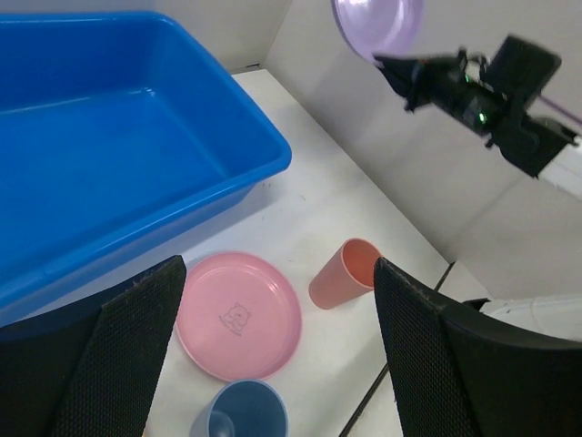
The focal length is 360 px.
The sideways correction needed to align the end effector with the pink plate at (239, 313) is 7.4cm to the left.
The along-axis distance from the fingertips to the pink plate at (239, 313) works out to 15.6cm.
